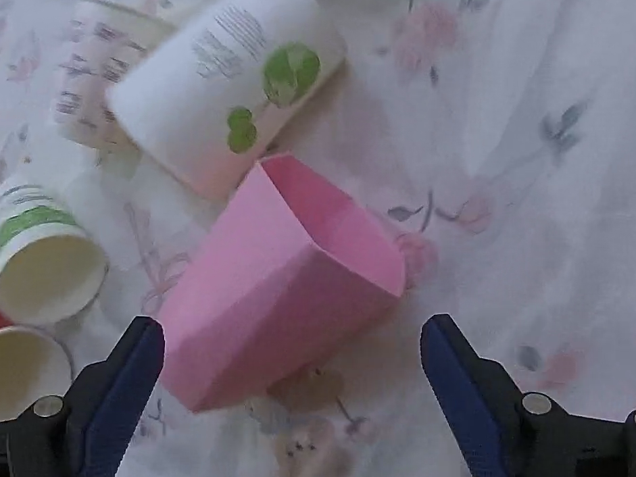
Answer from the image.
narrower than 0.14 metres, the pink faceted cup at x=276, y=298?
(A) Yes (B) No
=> A
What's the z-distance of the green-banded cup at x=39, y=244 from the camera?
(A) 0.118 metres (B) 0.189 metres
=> B
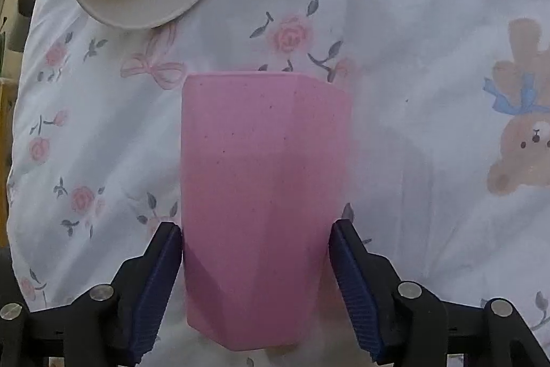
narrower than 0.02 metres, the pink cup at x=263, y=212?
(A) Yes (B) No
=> B
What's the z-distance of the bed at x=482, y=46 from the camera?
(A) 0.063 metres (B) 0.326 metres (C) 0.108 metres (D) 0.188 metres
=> C
